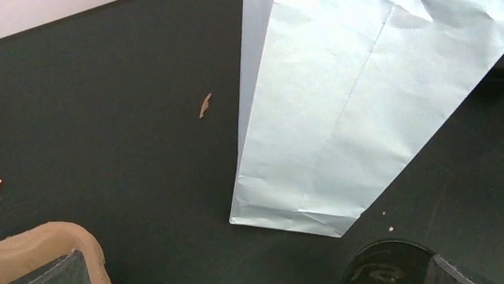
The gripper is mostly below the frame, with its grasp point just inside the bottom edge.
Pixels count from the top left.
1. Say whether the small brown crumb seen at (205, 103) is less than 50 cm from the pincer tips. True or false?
true
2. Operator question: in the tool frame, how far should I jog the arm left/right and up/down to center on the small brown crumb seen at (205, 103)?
left: 6.6 cm, then down: 7.0 cm
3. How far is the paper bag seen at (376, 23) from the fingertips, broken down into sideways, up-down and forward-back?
right: 5.5 cm, then up: 5.0 cm, then forward: 11.1 cm
